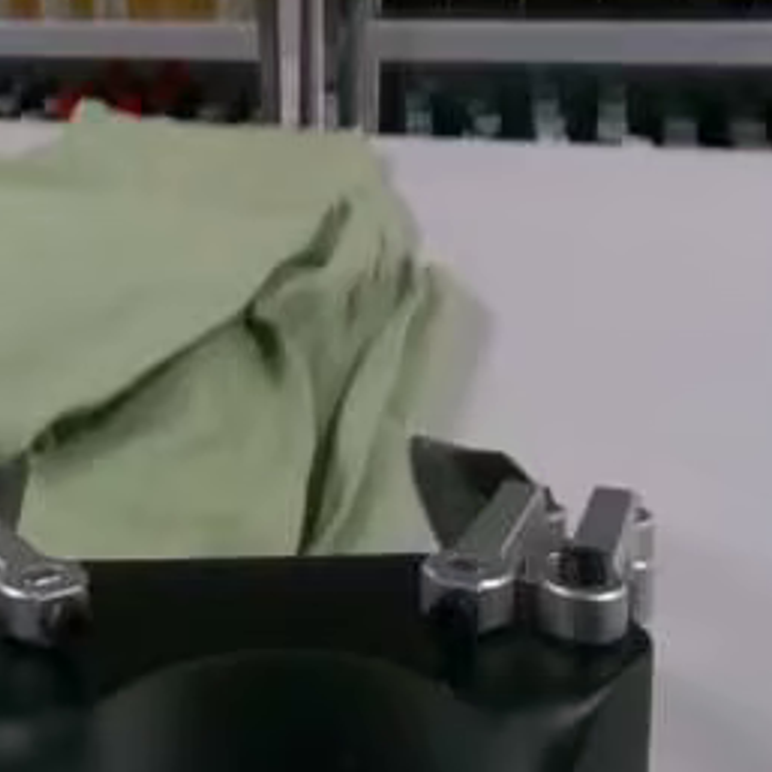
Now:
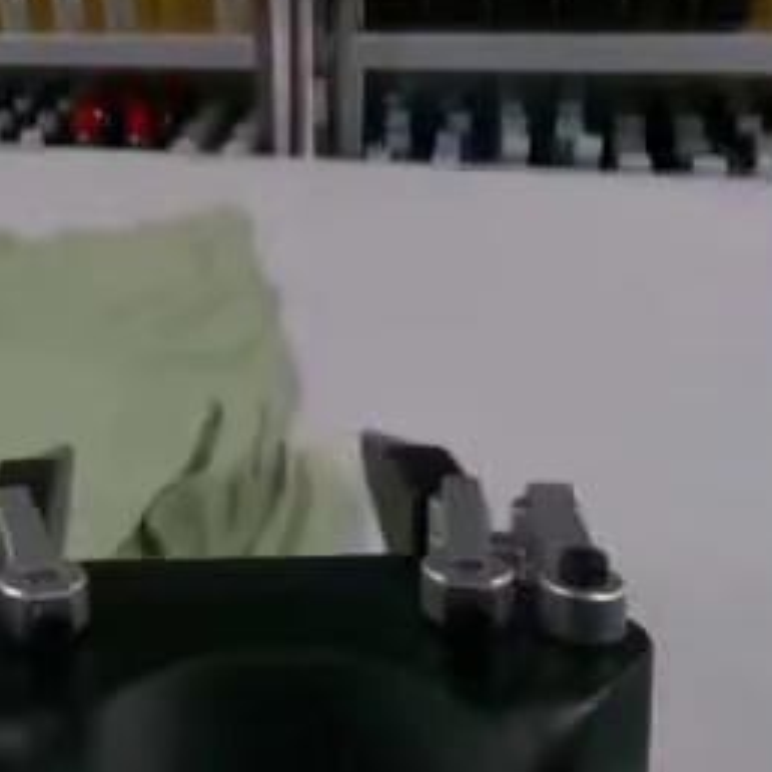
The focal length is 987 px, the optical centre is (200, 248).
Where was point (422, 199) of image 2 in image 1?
[460, 183]
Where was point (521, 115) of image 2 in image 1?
[557, 116]
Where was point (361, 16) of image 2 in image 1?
[378, 1]
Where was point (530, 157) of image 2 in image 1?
hidden
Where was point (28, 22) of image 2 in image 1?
[10, 8]
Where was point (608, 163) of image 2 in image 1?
hidden
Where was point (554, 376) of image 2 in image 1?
[659, 412]
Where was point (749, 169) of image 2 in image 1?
out of view
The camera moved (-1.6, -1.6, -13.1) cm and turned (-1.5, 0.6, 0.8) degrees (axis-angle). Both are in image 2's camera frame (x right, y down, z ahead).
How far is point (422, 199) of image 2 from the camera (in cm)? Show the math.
Same point in image 1: (460, 183)
Lens distortion: small
With the camera's turn undone = (460, 183) rotated by (1.5, -0.6, -0.8) degrees = (448, 154)
Shift in y = 154 - 199 = -45 px
Pixels from centre = 154 - 248 = -94 px
Depth = (focal length * move down - pixels from centre * move ahead) / shift = (987 * (-1.6) - (-94) * (-13.1)) / (-45) = (-1579.2 - 1231.4) / (-45) = -2810.6 / (-45) = 62.5 cm
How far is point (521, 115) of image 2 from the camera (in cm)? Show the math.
Same point in image 1: (557, 116)
Lens distortion: small
With the camera's turn undone = (557, 116) rotated by (1.5, -0.6, -0.8) degrees = (545, 85)
Shift in y = 85 - 115 = -30 px
Pixels from centre = 85 - 248 = -163 px
Depth = (focal length * move down - pixels from centre * move ahead) / shift = (987 * (-1.6) - (-163) * (-13.1)) / (-30) = (-1579.2 - 2135.3) / (-30) = -3714.5 / (-30) = 123.8 cm
